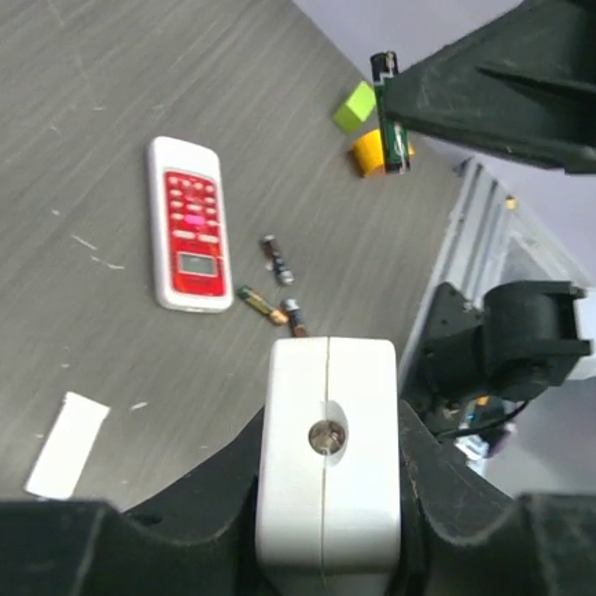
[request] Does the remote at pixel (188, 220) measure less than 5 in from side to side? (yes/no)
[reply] Yes.
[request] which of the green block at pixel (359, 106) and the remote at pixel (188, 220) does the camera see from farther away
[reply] green block
